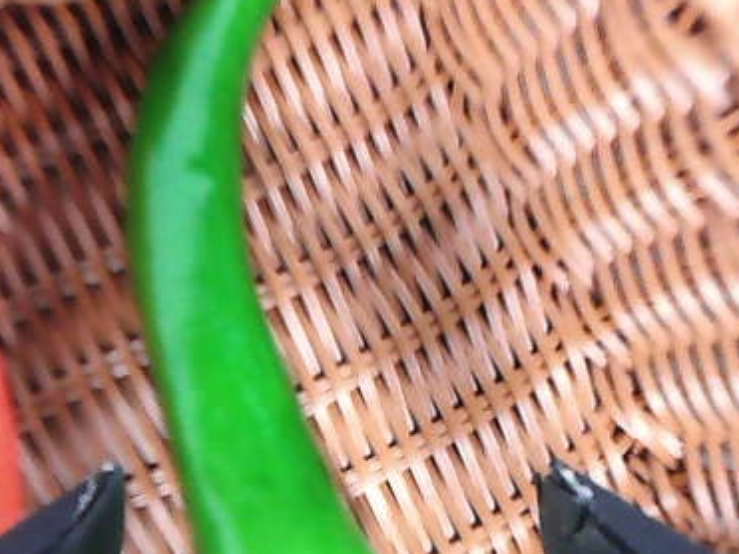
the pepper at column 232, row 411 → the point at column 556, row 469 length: 0.055 m
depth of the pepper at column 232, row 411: 0.154 m
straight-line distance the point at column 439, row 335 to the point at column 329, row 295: 0.025 m
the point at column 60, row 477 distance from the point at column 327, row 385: 0.057 m
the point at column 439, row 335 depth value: 0.195 m
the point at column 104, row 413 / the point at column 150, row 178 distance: 0.051 m
